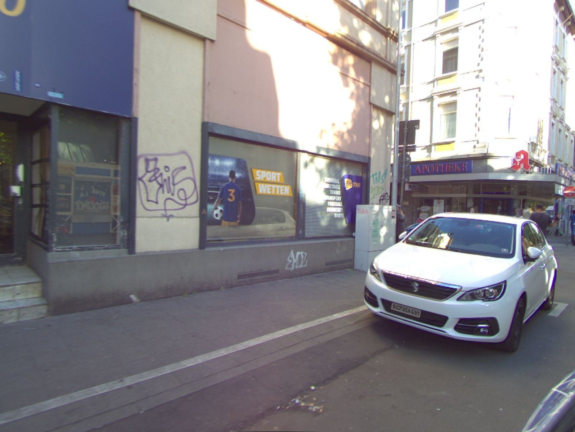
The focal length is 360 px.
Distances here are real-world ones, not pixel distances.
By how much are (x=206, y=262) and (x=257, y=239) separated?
3.77ft

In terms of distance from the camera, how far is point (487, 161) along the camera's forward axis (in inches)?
745

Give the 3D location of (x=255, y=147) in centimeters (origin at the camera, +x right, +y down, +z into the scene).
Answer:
(-58, -120, 646)

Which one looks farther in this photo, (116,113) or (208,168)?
(208,168)

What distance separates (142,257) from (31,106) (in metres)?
2.69

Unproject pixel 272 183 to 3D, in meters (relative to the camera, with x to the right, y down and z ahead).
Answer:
(-0.29, -0.59, 6.72)

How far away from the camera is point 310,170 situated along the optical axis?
7507 millimetres

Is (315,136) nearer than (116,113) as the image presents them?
No

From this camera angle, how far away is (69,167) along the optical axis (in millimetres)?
4550

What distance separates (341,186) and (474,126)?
47.9ft

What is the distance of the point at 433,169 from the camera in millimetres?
19442

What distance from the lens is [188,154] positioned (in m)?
5.44

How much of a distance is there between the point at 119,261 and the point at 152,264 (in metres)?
0.45

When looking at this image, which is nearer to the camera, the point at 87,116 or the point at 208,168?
the point at 87,116

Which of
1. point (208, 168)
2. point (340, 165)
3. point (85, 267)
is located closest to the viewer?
point (85, 267)

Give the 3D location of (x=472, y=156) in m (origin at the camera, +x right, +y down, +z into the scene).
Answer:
(9.88, -3.04, 19.36)

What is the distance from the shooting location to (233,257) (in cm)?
597

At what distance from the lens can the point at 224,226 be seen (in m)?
6.00

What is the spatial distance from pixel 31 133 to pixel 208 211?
2768 mm

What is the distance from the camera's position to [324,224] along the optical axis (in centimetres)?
793

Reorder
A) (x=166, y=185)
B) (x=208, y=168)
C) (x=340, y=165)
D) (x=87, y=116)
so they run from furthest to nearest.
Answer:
(x=340, y=165)
(x=208, y=168)
(x=166, y=185)
(x=87, y=116)

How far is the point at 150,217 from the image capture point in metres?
5.07

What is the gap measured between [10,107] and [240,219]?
12.1 feet
